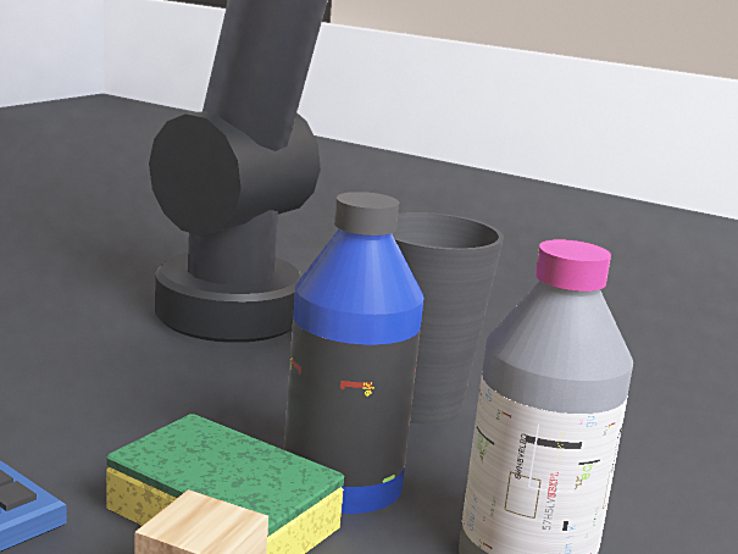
Let me know the depth of the sponge at (229, 478).
(a) 50 cm
(b) 23 cm
=> a
For the log: distance between the bottle at (356, 354) and the sponge at (229, 478)?
(a) 2 cm
(b) 1 cm
(c) 8 cm
(d) 4 cm
=> c
Based on this photo, what's the distance between the surface at (310, 539) and the surface at (459, 392)?
(a) 10 cm
(b) 17 cm
=> b
